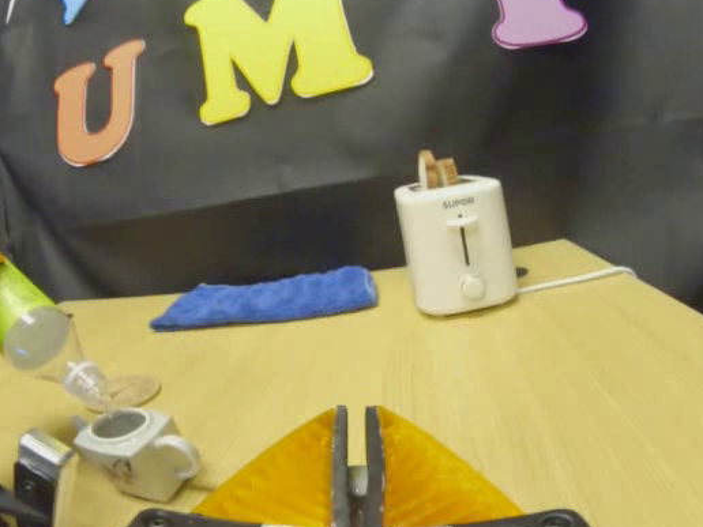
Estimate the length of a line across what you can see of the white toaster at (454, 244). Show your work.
Real size ≈ 11.9 cm
Edges: (406, 253), (508, 235)
Size in the image = √((508 - 406)² + (253 - 235)²) = 104 px
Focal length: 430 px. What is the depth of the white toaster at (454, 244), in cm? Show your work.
Depth = focal length · real size / size in the image = 430 · 11.9 / 104 = 49.2 cm
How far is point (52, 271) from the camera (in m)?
0.953
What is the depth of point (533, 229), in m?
0.699
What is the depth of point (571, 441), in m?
0.216
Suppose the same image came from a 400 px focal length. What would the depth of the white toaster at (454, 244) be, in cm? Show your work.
Depth = focal length · real size / size in the image = 400 · 11.9 / 104 = 45.8 cm
